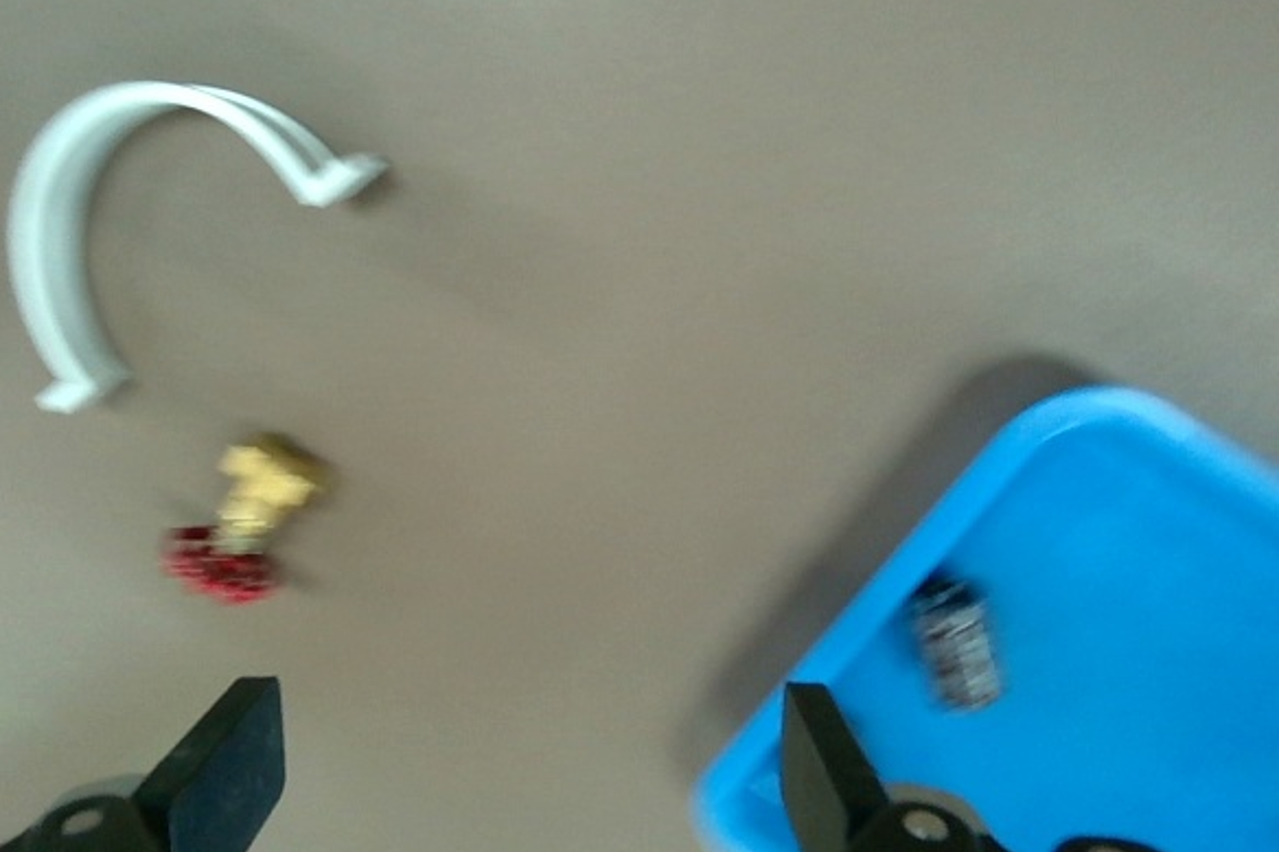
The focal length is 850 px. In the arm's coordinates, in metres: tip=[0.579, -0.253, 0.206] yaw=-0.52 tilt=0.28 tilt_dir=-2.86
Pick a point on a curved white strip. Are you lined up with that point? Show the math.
Curved white strip: pixel (64, 160)
Going straight down, the gripper lands at: (655, 413)
Gap right in the picture ~ -0.253 m
Gap up in the picture ~ 0.110 m
Picture right, in the arm's axes = (cos(yaw), sin(yaw)) = (cos(-0.52), sin(-0.52)) = (0.868, -0.497)
Picture up, in the arm's axes = (-sin(yaw), cos(yaw)) = (0.497, 0.868)
Move = gap right * picture right + gap up * picture up = -0.253 * (0.868, -0.497) + 0.110 * (0.497, 0.868) = (-0.165, 0.221) m
Target = tip + move = (0.579, -0.253) + (-0.165, 0.221) = (0.414, -0.032) m
Length of the move = sqrt((-0.165)**2 + 0.221**2) = 0.276 m
Lined up (within 0.02 m)? 0.276 >= 0.02, so no
